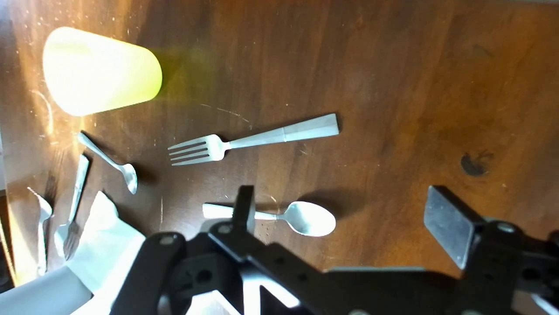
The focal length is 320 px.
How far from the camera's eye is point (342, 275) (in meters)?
0.093

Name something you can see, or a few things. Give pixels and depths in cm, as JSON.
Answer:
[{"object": "silver spoon", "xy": [311, 218], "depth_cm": 31.1}, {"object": "small spoon", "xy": [129, 177], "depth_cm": 40.6}, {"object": "yellow cup", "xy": [102, 72], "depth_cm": 28.4}, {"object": "silver fork", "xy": [262, 139], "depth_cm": 31.6}, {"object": "white paper", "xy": [107, 236], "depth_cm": 46.2}]

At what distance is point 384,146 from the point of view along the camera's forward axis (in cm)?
27.0

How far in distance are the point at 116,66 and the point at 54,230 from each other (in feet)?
1.233

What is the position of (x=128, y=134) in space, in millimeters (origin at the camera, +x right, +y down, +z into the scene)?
(-191, -31, 398)

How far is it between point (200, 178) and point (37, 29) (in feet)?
1.013

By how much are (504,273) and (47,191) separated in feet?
1.981

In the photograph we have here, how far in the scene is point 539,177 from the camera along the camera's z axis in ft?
0.747

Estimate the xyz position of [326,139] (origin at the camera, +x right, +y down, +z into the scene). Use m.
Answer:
(0.040, -0.018, 0.290)

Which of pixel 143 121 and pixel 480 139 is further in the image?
pixel 143 121

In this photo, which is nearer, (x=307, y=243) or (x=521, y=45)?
(x=521, y=45)

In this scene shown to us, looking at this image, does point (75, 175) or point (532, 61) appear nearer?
point (532, 61)

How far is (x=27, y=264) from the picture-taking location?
59.0 centimetres

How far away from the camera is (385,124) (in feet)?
0.869

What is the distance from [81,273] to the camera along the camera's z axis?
19.86 inches

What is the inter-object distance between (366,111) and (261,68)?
0.345 ft

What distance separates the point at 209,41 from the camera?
31.8cm

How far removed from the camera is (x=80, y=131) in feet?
1.438
